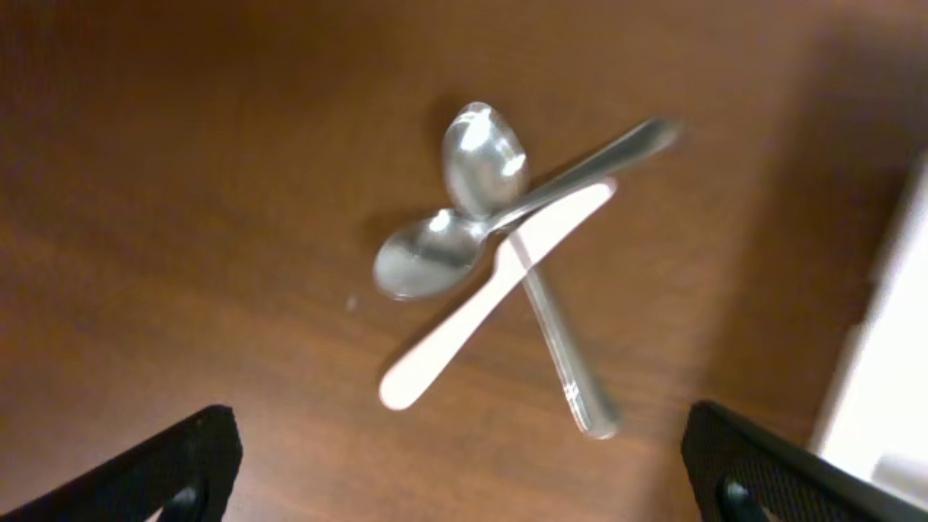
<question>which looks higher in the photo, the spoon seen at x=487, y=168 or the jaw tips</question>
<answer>the spoon seen at x=487, y=168</answer>
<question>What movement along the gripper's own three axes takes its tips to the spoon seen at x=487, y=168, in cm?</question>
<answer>right 1.3 centimetres, up 0.3 centimetres and forward 19.1 centimetres</answer>
